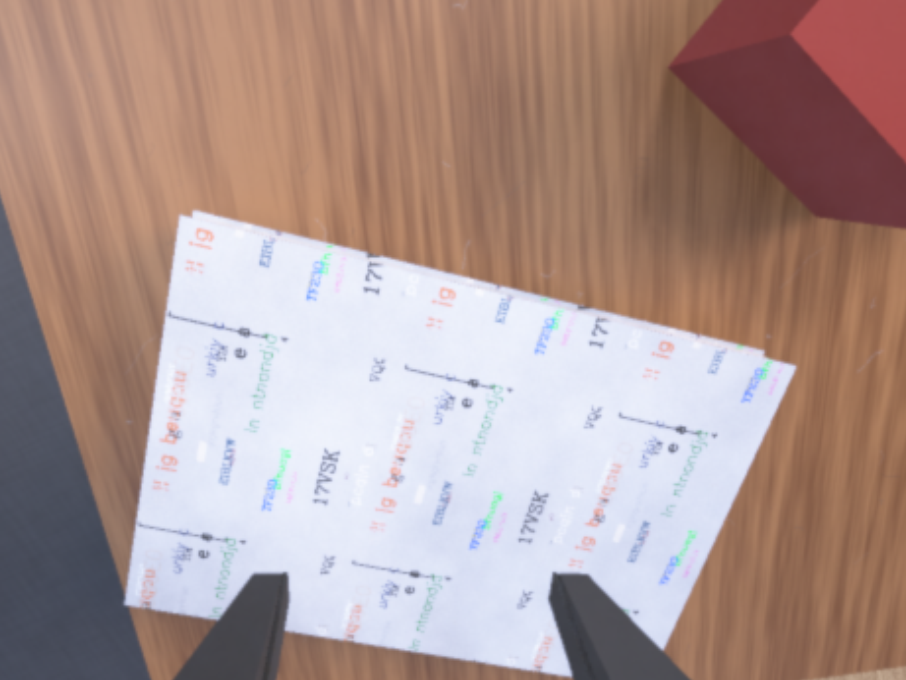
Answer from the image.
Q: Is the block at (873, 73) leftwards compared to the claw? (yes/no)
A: No
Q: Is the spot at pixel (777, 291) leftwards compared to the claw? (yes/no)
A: No
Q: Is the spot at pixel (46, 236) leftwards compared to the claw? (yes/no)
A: Yes
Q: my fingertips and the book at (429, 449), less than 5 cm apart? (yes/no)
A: No
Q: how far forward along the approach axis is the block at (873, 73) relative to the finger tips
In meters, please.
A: 0.066
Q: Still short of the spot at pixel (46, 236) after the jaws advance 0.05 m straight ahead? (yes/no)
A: Yes
